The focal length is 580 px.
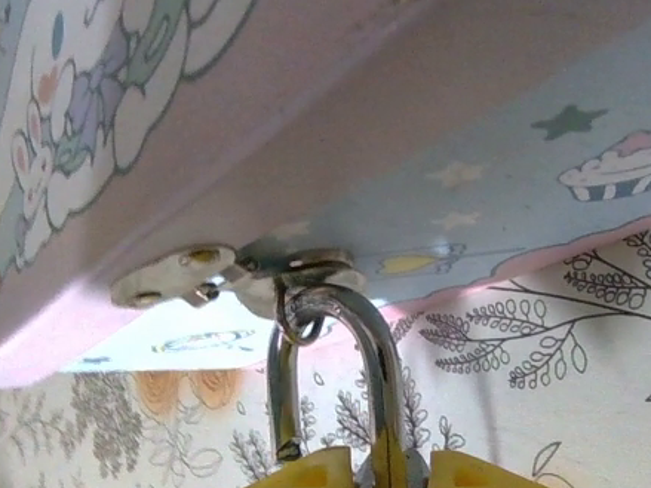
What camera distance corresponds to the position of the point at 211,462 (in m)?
0.186

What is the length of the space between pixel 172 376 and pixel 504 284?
0.141m

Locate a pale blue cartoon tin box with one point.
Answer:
(347, 83)

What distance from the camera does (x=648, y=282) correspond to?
90 mm

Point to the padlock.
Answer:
(378, 396)

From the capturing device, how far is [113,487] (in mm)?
239

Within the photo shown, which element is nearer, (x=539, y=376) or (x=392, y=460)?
(x=392, y=460)

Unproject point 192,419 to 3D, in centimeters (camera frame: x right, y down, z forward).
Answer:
(-4.5, 5.9, 19.8)

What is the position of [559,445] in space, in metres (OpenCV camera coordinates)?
(0.042, 0.036, 0.099)

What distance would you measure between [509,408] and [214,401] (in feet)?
0.360

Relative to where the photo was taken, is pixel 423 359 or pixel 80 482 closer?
pixel 423 359

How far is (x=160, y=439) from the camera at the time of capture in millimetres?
213

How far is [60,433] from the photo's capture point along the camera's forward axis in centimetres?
29.5

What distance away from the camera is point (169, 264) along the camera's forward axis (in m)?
0.067

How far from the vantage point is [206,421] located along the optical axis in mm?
191

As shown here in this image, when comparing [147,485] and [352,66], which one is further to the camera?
[147,485]

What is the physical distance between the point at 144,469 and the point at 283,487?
164mm

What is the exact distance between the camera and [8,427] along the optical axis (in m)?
0.365
